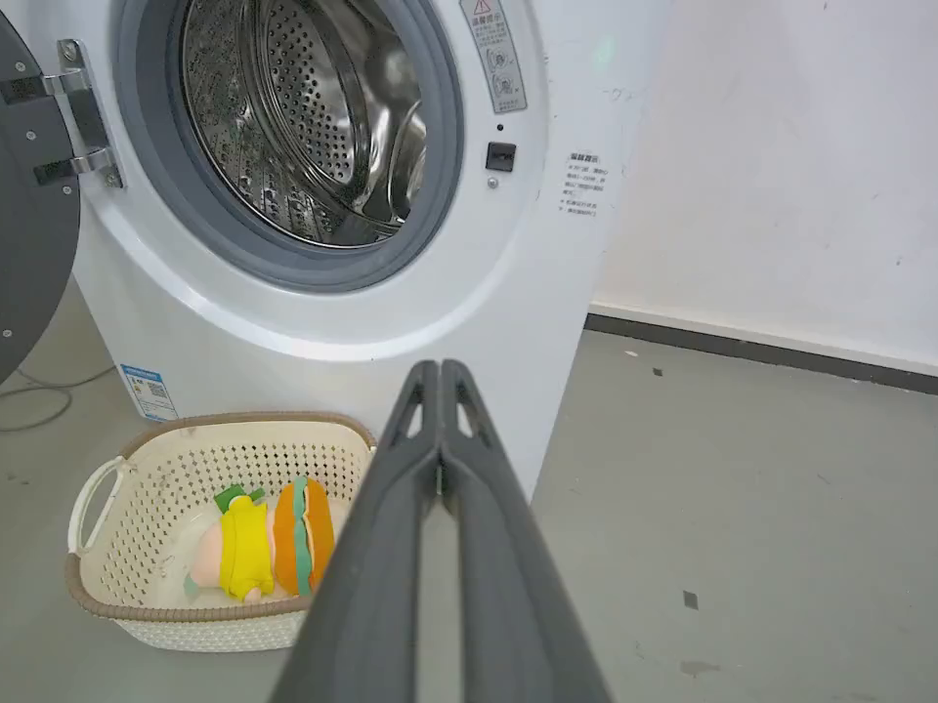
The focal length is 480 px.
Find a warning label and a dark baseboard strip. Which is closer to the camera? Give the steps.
Warning label: at (582, 191), depth ≈ 36.9 cm
Dark baseboard strip: at (652, 333), depth ≈ 98.6 cm
Comparison: 36.9 < 98.6
Answer: warning label
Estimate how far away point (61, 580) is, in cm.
57.8
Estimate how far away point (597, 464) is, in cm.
75.5
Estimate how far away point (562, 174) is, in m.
0.366
